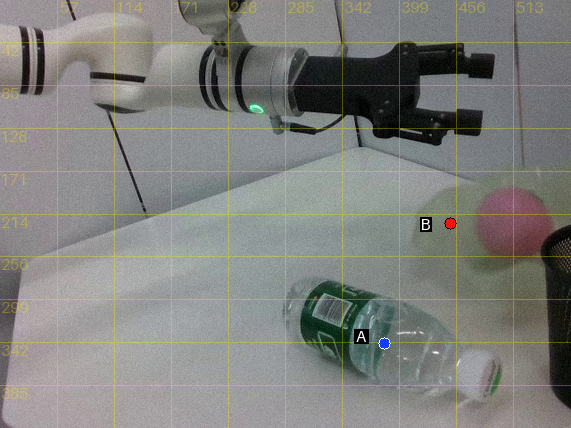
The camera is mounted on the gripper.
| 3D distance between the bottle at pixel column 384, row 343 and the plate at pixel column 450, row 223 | 21.6 cm |
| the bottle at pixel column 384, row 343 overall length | 18.5 cm |
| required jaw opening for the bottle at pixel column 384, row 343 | 6.5 cm |
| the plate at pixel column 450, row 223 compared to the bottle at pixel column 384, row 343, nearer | the bottle |
